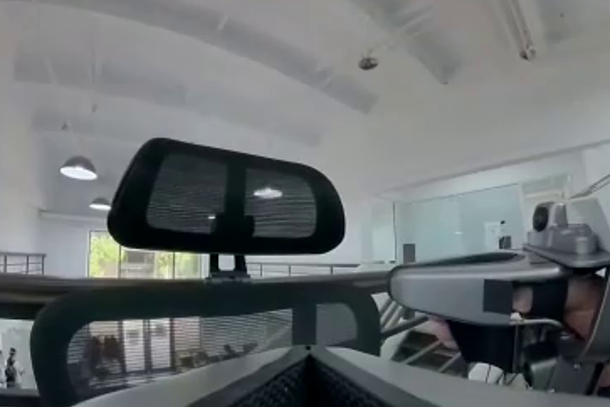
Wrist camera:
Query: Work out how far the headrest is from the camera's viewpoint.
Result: Approximately 15.4 in
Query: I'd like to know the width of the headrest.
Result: Approximately 6.8 in
